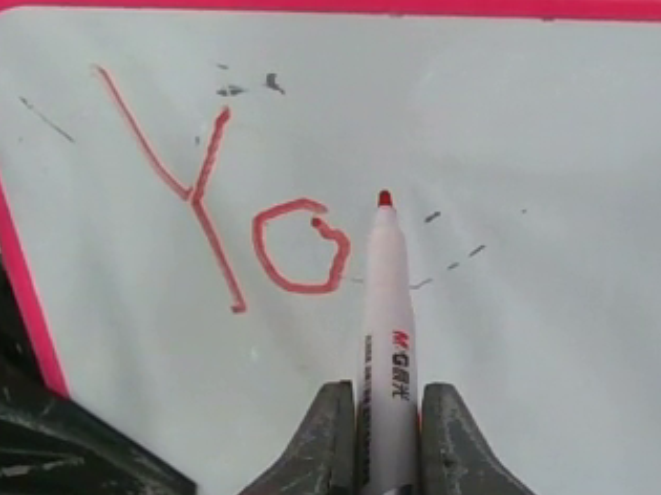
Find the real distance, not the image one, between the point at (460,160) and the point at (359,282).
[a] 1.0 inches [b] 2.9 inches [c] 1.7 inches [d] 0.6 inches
c
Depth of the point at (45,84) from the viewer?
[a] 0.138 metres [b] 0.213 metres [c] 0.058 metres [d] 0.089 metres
b
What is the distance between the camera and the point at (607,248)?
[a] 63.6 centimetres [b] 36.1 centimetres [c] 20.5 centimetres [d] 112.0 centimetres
c
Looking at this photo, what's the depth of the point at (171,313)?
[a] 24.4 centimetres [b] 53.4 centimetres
a
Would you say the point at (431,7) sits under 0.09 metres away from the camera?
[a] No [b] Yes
a
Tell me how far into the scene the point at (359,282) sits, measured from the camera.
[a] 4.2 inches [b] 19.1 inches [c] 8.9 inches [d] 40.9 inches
c
